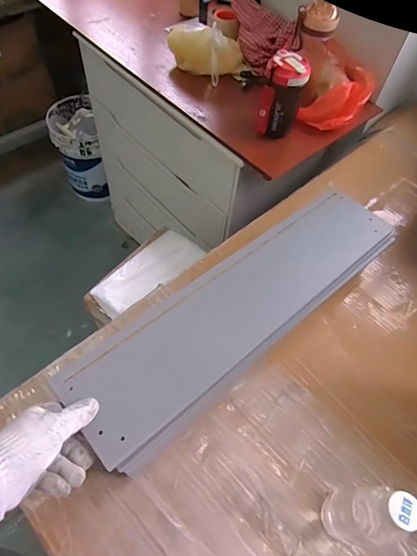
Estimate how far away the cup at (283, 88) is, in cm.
79.0
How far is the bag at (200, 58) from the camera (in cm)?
93.3
